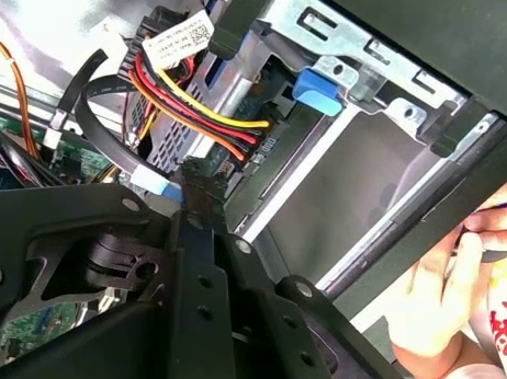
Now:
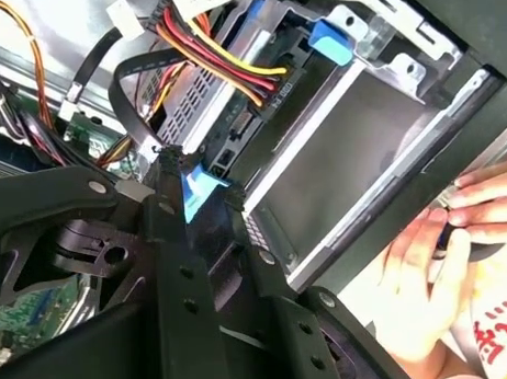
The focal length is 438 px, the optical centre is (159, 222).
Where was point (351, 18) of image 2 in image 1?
[340, 66]
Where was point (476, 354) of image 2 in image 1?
[492, 343]
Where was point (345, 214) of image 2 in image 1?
[339, 258]
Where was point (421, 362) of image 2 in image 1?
[437, 355]
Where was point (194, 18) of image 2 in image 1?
[165, 68]
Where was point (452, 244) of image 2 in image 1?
[463, 248]
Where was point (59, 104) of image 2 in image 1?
[48, 122]
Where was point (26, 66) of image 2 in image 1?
[11, 85]
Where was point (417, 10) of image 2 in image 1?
[413, 61]
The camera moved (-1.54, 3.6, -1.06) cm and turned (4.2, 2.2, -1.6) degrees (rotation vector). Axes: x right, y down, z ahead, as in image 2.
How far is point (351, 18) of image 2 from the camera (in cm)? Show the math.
In image 1: (340, 66)
Lens distortion: small
Corrected for the turn = (340, 66) rotated by (-4.2, -2.2, 1.6) degrees = (321, 108)
Parallax in y = 108 - 18 = 90 px
Pixels from centre = 108 - 222 = -114 px
Depth = (focal length * move down - pixels from centre * move ahead) / parallax = (438 * 3.6 - (-114) * (-1.06)) / 90 = (1576.8 - 120.84) / 90 = 1455.96 / 90 = 16.2 cm
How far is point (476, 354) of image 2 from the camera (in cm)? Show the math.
In image 1: (492, 343)
Lens distortion: too large to triangulate
Depth ~ 58.5 cm
